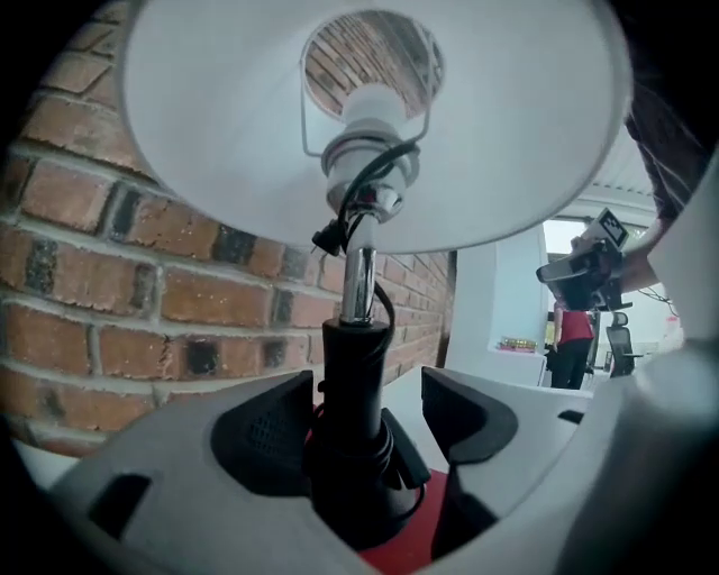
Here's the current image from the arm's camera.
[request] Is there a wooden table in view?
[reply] No
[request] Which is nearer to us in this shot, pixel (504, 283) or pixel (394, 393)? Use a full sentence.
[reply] Between pixel (504, 283) and pixel (394, 393), the one more in the foreground is pixel (394, 393).
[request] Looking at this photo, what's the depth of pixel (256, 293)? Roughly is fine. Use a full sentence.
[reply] Seen from the camera, pixel (256, 293) lies at a depth of 169mm.
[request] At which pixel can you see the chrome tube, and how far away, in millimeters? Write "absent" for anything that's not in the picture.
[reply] (358, 288), 71mm
